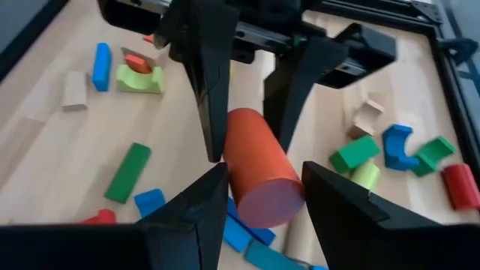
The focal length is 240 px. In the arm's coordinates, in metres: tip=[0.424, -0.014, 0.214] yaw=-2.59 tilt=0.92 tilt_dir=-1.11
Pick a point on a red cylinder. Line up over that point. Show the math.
Red cylinder: at (267, 187)
Going straight down, the gripper lands at: (262, 174)
Offset right in the image ≈ -0.002 m
Offset up in the image ≈ -0.011 m
Image right, in the arm's axes = (cos(yaw), sin(yaw)) = (cos(-2.59), sin(-2.59)) = (-0.852, -0.524)
Image up, in the arm's axes = (-sin(yaw), cos(yaw)) = (0.524, -0.852)
Move = offset right · image right + offset up · image up = -0.002 · (-0.852, -0.524) + (-0.011) · (0.524, -0.852) = (-0.004, 0.010) m
Target = tip + move = (0.424, -0.014) + (-0.004, 0.010) = (0.420, -0.004) m
Length of the move = √((-0.004)² + 0.010²) = 0.011 m
Lined up to begin with (within 0.02 m)? 0.011 < 0.02, so yes
